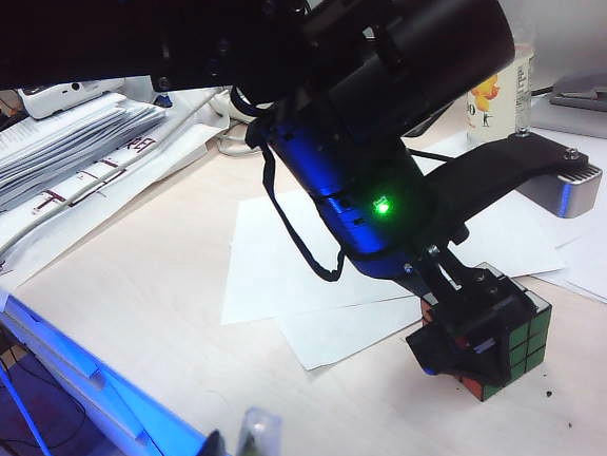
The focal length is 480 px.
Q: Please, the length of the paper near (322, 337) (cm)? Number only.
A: 9.7
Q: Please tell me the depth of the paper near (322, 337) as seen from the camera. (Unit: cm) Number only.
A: 40.4
